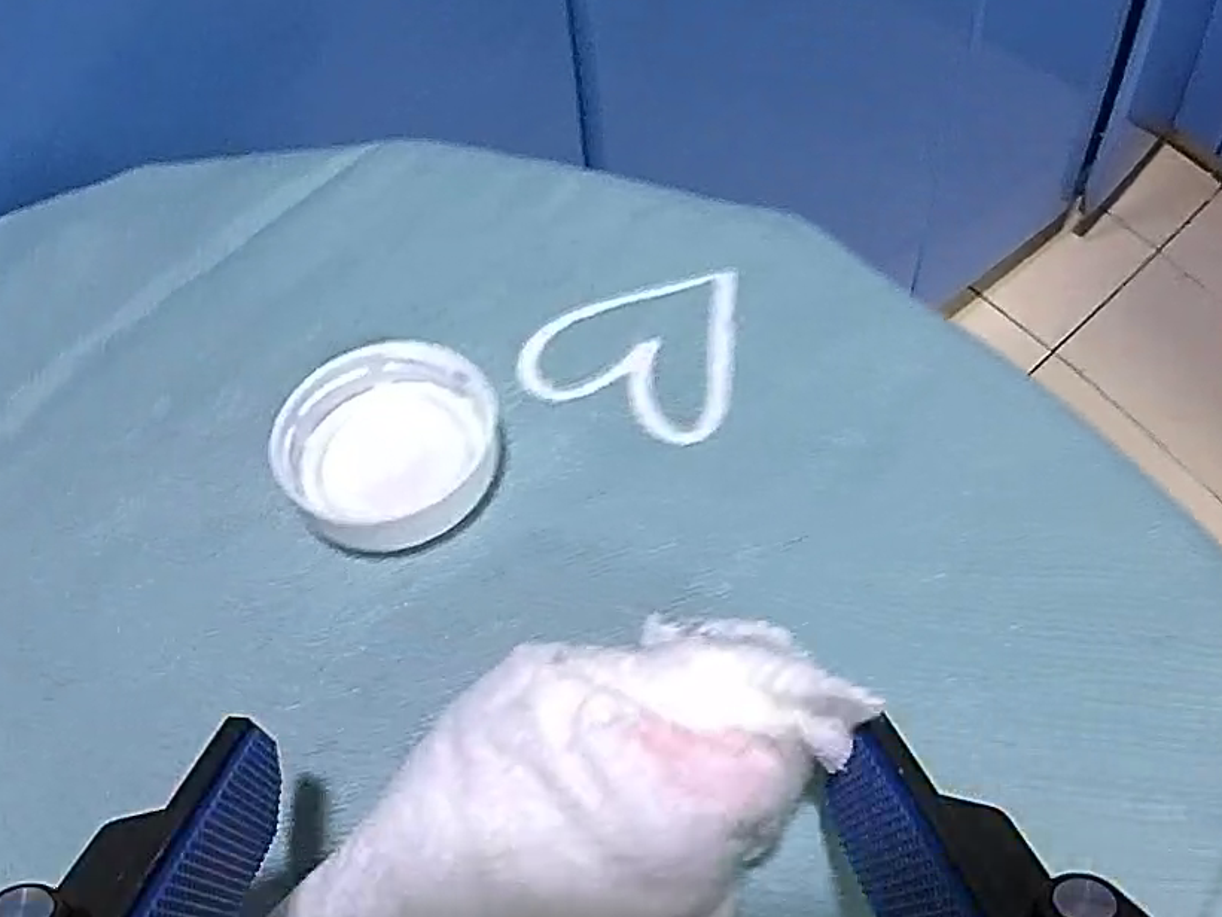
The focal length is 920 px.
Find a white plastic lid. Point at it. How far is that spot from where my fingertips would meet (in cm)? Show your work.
Where the fingertips would meet: pixel (557, 737), depth ≈ 12.9 cm
White plastic lid: pixel (390, 448), depth ≈ 15.8 cm
Forward = object depth − fingertip depth = 15.8 − 12.9 = 2.9 cm
Right of the fingertips ≈ -2.9 cm
Down from the fingertips ≈ -4.3 cm
Distance = √(forward² + right² + down²) = √(2.9² + (-2.9)² + (-4.3)²) = 5.9 cm
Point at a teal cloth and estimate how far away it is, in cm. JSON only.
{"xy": [1000, 634], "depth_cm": 13.5}
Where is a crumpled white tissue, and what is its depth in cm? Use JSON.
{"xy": [584, 843], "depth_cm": 10.3}
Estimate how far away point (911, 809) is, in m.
0.090
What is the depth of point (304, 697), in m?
0.142
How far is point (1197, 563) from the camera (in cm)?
13.7
